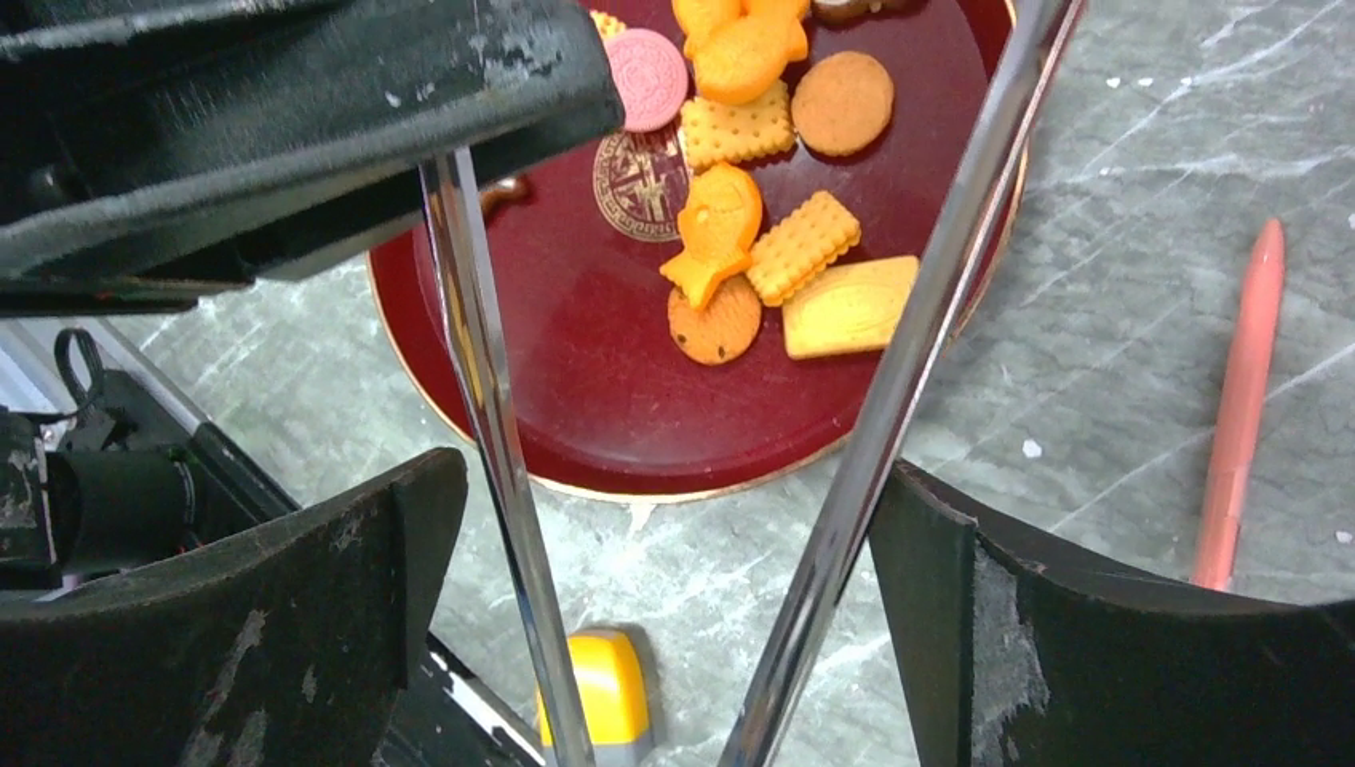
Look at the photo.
<question>Estimate how far from the lens the pink stick is. Use a full sentence.</question>
<answer>The distance from the camera to the pink stick comes out to 0.235m.</answer>
<question>Give me the width of the cookies, please. Use a full sentence.</question>
<answer>A gripper closing on the cookies needs an opening of about 0.034m.</answer>
<question>Estimate the physical length of the cookies from the picture. Use a full sentence.</question>
<answer>The estimate for the length of the cookies is 0.062m.</answer>
